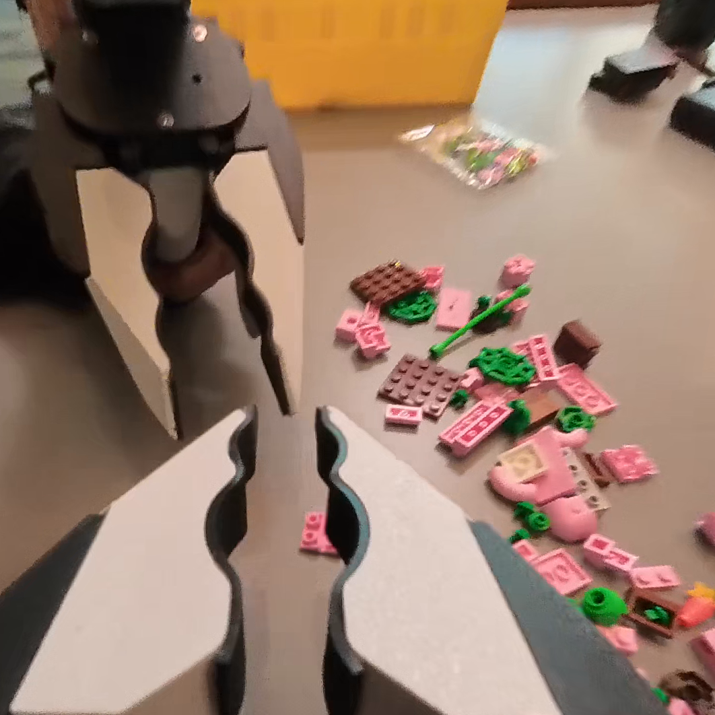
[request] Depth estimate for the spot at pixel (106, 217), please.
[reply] About 19.6 cm.
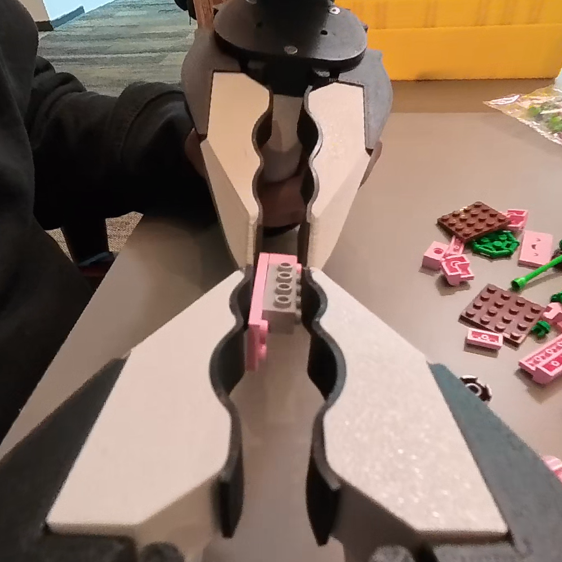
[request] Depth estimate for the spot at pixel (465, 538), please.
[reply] About 6.1 cm.
